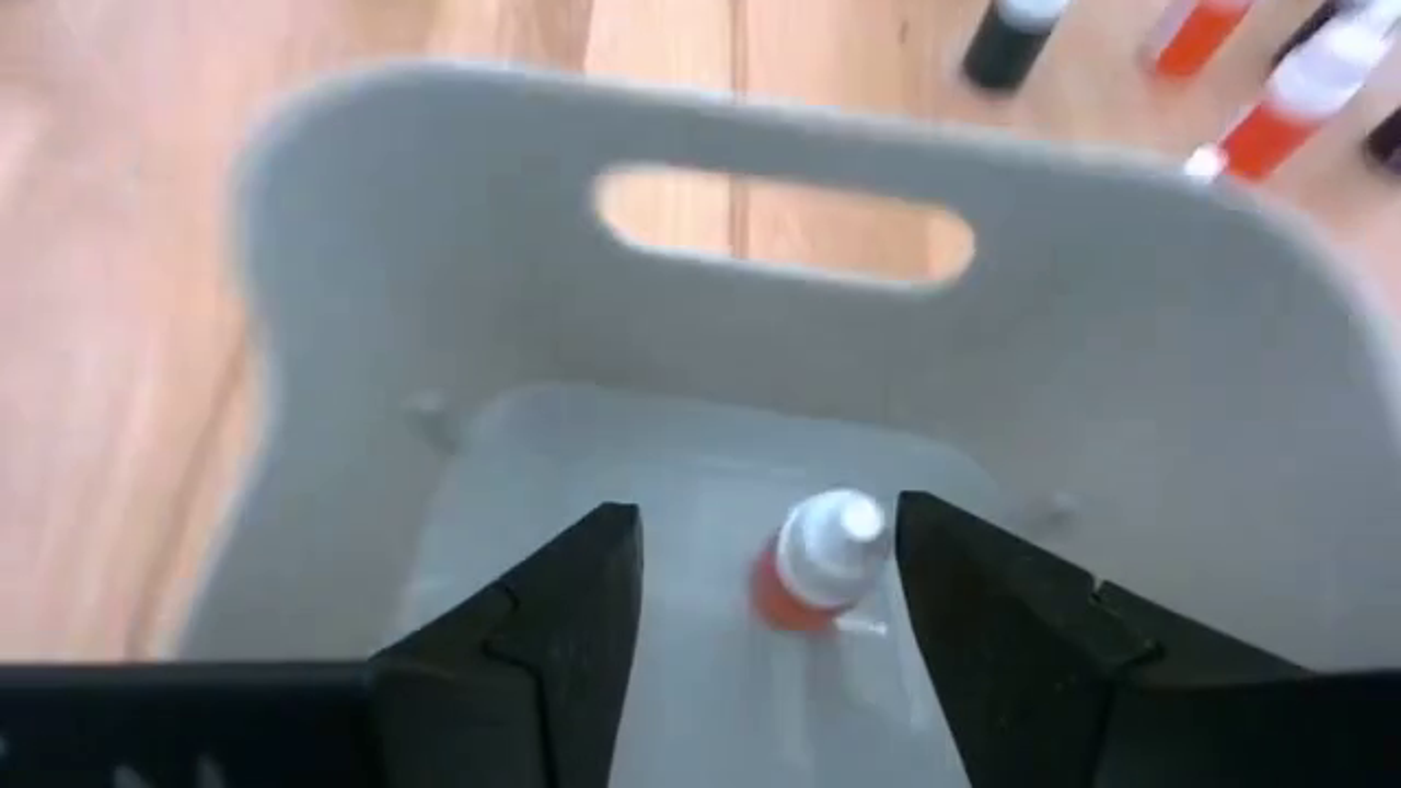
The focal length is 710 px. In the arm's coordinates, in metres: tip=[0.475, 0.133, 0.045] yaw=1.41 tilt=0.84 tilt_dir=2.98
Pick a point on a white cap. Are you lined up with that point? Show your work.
White cap: at (815, 565)
Where the gripper would land if it went straight down: (769, 530)
Error right in the picture ≈ 0.005 m
Error up in the picture ≈ -0.007 m
Picture right, in the arm's axes = (cos(yaw), sin(yaw)) = (cos(1.41), sin(1.41)) = (0.160, 0.987)
Picture up, in the arm's axes = (-sin(yaw), cos(yaw)) = (-0.987, 0.160)
Move = error right · picture right + error up · picture up = 0.005 · (0.160, 0.987) + (-0.007) · (-0.987, 0.160) = (0.008, 0.004) m
New position = tip + move = (0.475, 0.133) + (0.008, 0.004) = (0.483, 0.137) m
Length of the move = √(0.008² + 0.004²) = 0.009 m
Lined up (within 0.02 m)? 0.009 < 0.02, so yes
